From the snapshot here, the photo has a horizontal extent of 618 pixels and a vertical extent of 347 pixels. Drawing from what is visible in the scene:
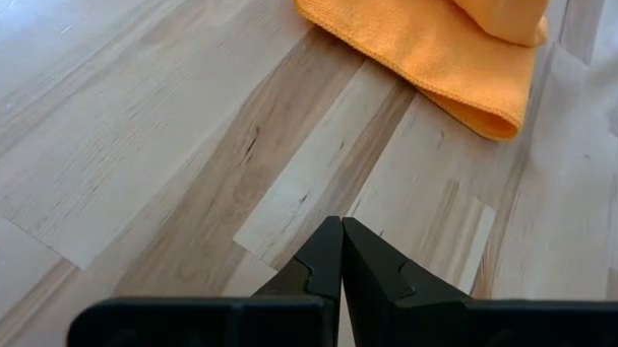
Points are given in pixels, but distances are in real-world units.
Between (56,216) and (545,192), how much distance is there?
0.30 metres

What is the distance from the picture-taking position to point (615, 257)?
0.771 ft

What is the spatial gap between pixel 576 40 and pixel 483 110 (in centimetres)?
19.7

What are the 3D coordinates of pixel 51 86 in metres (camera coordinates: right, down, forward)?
(-0.134, -0.045, 0.173)

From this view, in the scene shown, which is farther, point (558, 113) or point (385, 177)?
point (558, 113)

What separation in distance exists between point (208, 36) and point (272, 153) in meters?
0.09

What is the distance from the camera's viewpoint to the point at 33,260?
144 mm

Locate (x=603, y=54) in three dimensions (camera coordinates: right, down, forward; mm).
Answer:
(303, -123, 330)

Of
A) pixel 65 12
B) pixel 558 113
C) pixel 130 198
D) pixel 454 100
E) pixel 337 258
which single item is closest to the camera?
pixel 337 258

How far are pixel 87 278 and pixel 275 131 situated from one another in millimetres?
118

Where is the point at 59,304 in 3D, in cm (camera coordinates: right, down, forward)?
(-10.6, 5.6, 14.1)

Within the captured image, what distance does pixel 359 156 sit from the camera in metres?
0.21

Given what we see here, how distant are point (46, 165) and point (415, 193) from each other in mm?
201

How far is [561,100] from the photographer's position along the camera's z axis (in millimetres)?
284

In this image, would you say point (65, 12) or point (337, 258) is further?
point (65, 12)

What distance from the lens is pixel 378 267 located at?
0.07 m

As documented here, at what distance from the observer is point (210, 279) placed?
160mm

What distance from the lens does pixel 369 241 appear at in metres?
0.08

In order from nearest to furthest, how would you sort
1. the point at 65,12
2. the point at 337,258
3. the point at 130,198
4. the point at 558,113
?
the point at 337,258, the point at 130,198, the point at 65,12, the point at 558,113

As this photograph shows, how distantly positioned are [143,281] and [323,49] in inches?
7.13

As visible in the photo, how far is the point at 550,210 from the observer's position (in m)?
0.23

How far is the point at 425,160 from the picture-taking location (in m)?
0.22
